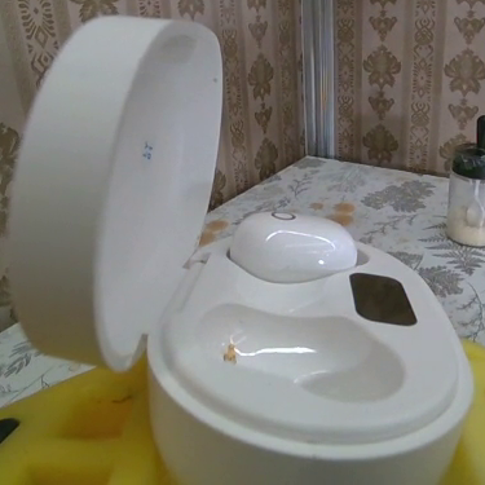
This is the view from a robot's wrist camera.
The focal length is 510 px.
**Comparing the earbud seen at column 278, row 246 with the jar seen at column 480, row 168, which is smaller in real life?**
earbud

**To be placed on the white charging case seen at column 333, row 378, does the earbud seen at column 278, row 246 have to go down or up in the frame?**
down

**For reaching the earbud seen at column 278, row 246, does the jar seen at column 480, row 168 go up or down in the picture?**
down

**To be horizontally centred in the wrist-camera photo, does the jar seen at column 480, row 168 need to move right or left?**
left

